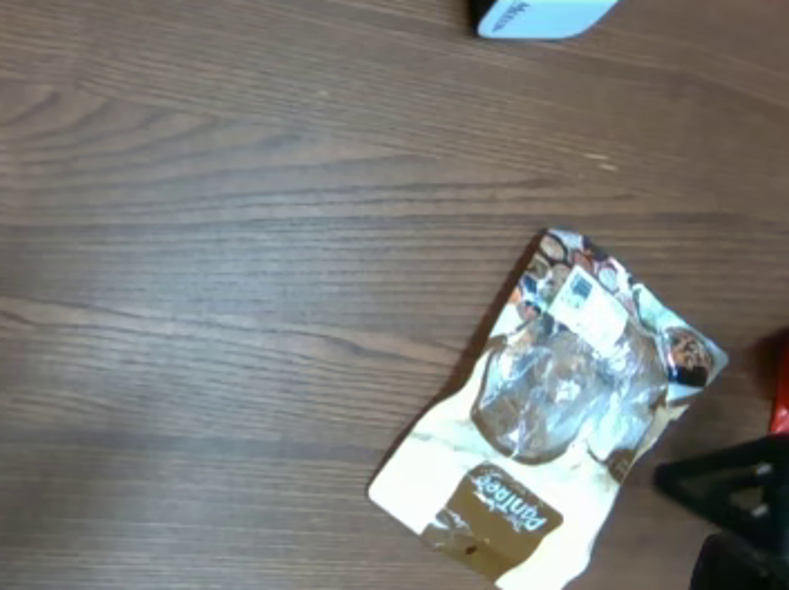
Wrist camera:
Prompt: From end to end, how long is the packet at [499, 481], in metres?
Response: 0.236

